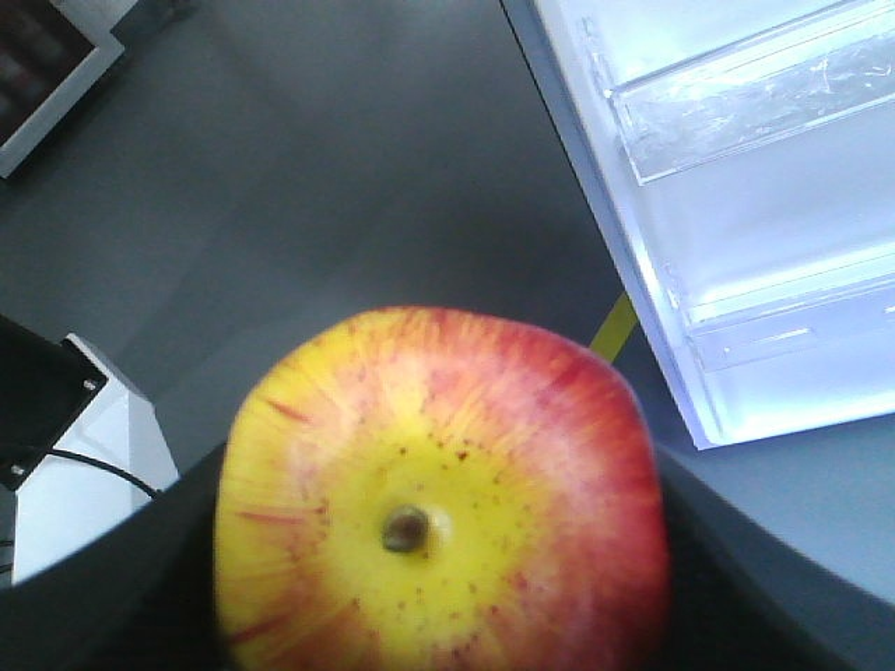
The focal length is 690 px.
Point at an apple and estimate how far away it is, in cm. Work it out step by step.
Location: (439, 499)
Edges: (220, 488), (659, 488)
Size in the image = 659 - 220 = 439 px
True size ≈ 5.9 cm
Depth = focal length · true size / size in the image = 690 · 5.9 / 439 = 9.3 cm
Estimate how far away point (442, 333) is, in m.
0.098
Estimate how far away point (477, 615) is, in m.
0.084
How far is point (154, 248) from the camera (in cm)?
209.9
